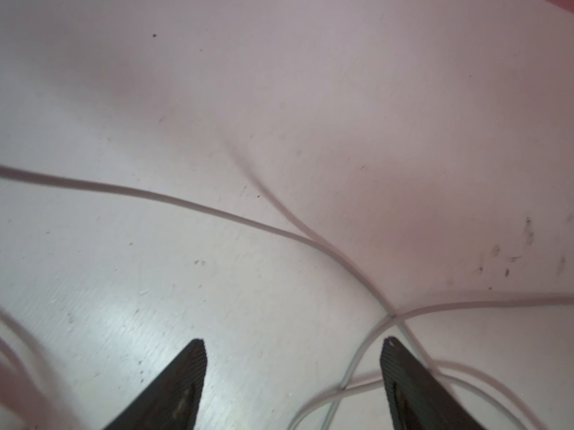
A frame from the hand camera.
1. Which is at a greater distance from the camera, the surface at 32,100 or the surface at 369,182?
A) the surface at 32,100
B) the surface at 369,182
A
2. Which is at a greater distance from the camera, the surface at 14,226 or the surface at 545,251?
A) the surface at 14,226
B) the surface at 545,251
A
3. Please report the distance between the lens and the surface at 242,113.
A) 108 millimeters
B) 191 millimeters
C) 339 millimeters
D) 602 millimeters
B
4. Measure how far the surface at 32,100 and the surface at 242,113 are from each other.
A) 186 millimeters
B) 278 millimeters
A
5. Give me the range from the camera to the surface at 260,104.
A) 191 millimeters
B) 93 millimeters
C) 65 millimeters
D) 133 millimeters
A
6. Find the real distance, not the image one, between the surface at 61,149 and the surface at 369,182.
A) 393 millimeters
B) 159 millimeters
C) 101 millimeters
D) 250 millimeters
D
